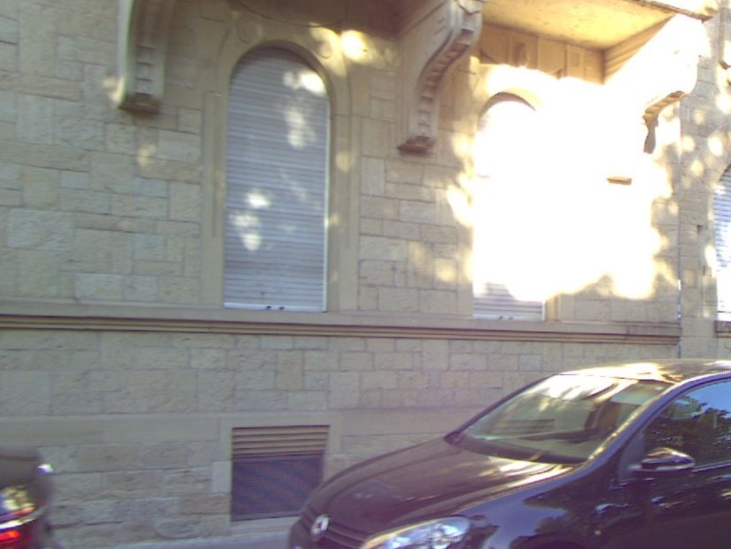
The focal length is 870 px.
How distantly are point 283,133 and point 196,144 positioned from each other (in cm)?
84

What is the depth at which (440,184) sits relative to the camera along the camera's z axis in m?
7.80

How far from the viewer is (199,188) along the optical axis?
22.9 ft

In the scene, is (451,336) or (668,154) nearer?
(451,336)

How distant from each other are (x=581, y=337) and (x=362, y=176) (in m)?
2.63

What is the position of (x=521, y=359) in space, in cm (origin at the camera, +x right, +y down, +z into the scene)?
(146, 76, 797)

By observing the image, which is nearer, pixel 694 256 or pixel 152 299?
pixel 152 299

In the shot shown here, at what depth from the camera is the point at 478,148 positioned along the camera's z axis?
8255 millimetres

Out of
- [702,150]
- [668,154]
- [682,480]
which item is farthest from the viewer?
[702,150]

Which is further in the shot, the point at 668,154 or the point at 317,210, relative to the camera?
the point at 668,154

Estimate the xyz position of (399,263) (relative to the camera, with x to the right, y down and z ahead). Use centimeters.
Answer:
(31, -9, 758)

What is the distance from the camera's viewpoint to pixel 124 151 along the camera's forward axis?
6.76 meters

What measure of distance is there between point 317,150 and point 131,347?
221 centimetres

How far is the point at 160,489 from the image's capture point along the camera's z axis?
261 inches

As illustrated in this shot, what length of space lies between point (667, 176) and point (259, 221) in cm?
429

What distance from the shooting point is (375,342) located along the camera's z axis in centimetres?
746

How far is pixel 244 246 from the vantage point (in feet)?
24.1

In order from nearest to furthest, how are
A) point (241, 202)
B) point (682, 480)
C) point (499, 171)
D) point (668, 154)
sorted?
point (682, 480) → point (241, 202) → point (499, 171) → point (668, 154)

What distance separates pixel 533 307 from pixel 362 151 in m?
2.29

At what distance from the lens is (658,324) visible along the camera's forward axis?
8.67 meters

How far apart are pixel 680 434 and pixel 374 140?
354cm

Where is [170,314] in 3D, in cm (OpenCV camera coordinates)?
(-143, 30, 675)

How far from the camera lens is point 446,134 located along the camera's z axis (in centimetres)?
780
